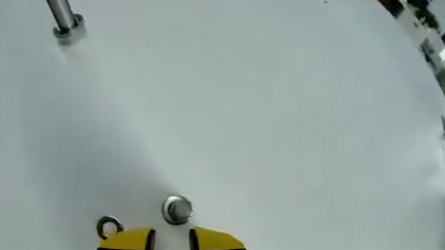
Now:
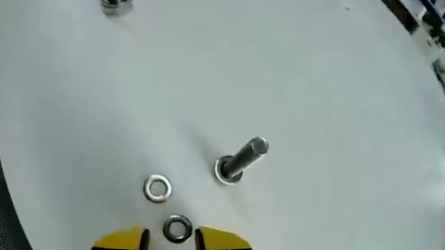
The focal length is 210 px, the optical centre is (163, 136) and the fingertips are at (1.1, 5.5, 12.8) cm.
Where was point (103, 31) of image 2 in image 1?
[58, 60]
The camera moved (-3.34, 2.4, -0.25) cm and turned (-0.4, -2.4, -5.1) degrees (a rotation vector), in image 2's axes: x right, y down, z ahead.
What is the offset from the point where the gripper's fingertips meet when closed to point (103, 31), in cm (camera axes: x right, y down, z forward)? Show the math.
In image 1: (58, 60)
Lens distortion: too large to triangulate
Depth ≈ 19.5 cm
Right of the camera ≈ -6.3 cm
Down from the camera ≈ -11.0 cm
From the fingertips = (right, down, depth) - fingertips = (-6.3, -11.0, 19.5) - (1.1, 5.5, 12.8) = (-7.4, -16.5, 6.7) cm
Between the fingers? no
